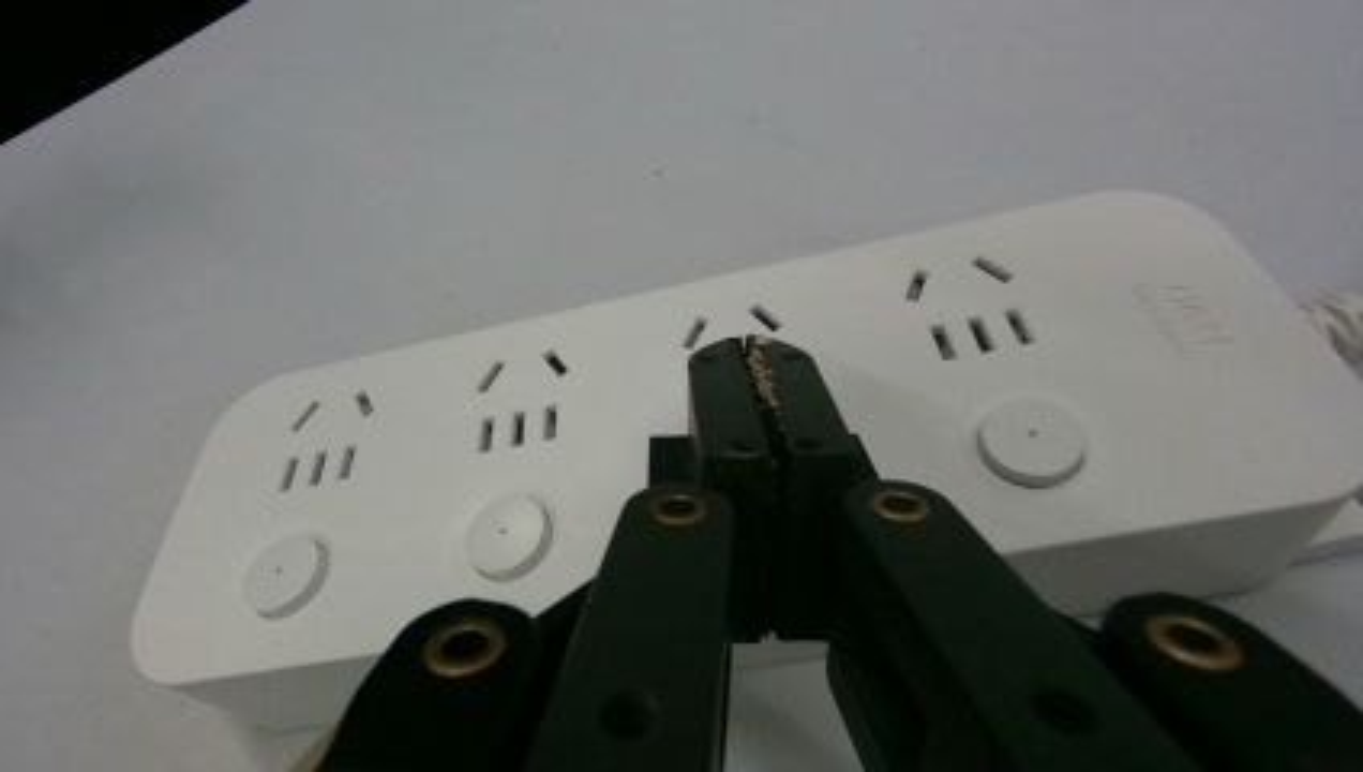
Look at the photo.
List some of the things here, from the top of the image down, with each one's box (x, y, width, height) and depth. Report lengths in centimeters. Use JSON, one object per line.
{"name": "white power strip", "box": [132, 193, 1231, 534], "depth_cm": 10.7}
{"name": "white power cable", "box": [1302, 293, 61, 74], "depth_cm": 11.6}

